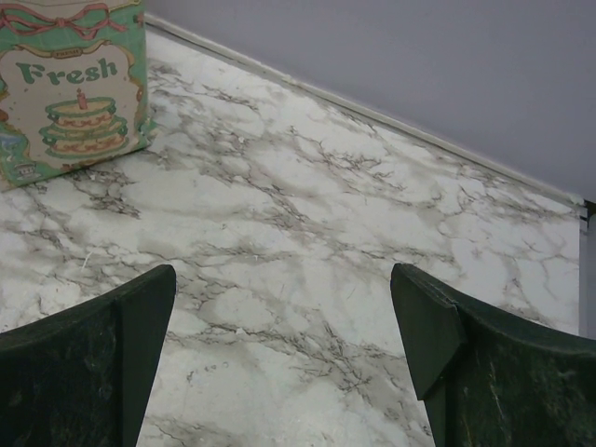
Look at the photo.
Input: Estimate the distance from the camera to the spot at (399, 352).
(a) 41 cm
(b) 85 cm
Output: a
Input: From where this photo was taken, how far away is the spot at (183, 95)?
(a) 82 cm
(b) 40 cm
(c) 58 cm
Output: c
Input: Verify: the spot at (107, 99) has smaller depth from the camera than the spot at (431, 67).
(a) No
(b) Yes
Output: b
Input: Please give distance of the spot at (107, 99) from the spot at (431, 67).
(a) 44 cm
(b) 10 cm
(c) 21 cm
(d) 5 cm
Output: a
